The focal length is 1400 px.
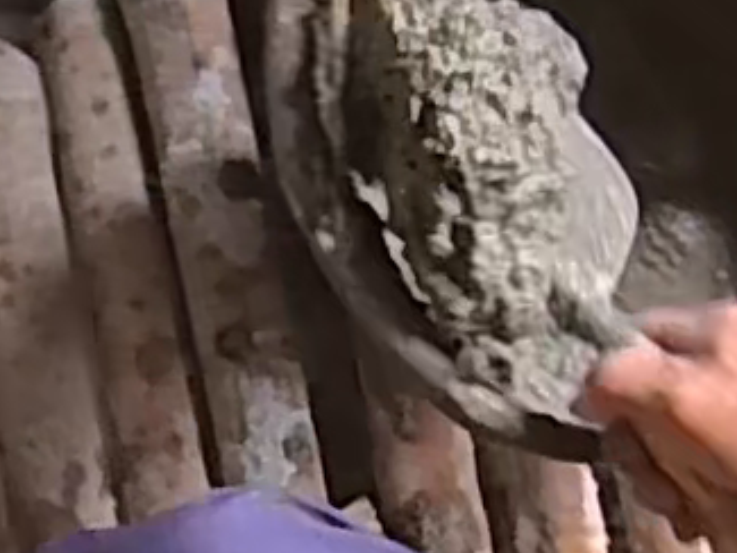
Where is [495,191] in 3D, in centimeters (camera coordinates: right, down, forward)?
(4.8, -3.2, 52.7)

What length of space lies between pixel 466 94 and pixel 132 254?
1.024ft

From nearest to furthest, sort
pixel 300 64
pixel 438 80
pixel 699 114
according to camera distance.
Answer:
pixel 438 80, pixel 300 64, pixel 699 114

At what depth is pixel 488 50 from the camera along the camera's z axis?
0.520 metres

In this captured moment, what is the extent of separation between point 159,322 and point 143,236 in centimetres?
4.7

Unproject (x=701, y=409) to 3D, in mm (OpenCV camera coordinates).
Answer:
(116, 46, 480)

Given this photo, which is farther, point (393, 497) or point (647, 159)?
point (393, 497)

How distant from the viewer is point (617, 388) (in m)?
0.501

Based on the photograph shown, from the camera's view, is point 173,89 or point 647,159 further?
point 173,89

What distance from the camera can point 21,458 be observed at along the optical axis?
756 millimetres

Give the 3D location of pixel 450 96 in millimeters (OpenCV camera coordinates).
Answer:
(30, -66, 516)

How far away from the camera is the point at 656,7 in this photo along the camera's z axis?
0.656m

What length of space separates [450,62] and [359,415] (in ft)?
0.952

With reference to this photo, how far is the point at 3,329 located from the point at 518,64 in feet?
1.154

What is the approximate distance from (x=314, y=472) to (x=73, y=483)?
12.5cm

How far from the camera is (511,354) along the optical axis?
0.632m

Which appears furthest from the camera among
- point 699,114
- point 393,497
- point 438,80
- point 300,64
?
point 393,497

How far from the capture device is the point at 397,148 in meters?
0.532

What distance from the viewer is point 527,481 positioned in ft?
2.471

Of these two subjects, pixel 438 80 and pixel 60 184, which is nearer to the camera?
pixel 438 80

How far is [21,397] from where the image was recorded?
0.757 meters

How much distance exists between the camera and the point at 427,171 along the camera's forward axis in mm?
528

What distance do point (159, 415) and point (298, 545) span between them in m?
0.269
